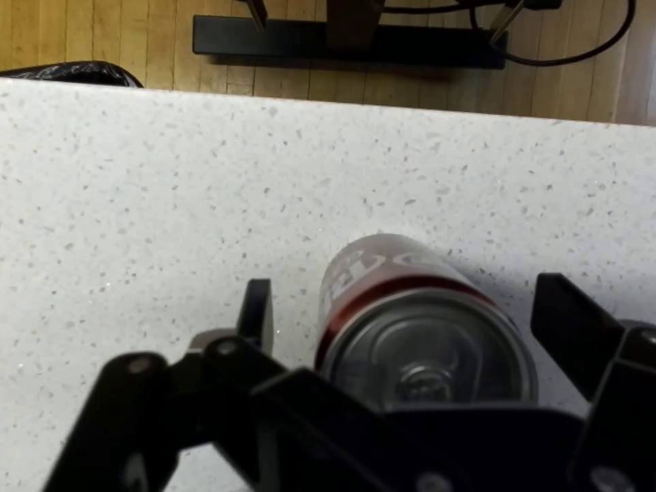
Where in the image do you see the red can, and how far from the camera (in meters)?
[395, 269], 0.148 meters

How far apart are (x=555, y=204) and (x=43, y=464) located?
278 mm

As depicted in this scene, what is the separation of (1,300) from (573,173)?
0.906 ft

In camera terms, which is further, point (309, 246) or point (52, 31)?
point (52, 31)

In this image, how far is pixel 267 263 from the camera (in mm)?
236

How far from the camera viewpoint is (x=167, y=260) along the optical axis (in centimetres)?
23.5

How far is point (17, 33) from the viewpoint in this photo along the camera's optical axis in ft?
3.64

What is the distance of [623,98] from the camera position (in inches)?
42.16

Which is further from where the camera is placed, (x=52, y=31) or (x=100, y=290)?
(x=52, y=31)

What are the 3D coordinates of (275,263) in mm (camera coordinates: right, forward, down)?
(-25, 236, 8)

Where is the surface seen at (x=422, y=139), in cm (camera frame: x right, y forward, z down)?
(4.3, 23.1, -4.9)

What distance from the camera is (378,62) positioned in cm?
98.9

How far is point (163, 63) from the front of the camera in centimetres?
111.6

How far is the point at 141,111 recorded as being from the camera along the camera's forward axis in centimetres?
22.7

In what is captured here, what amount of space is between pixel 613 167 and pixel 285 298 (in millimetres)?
162

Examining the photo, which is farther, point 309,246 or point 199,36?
point 199,36

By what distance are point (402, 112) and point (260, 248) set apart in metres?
0.09

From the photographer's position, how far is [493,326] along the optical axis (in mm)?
134
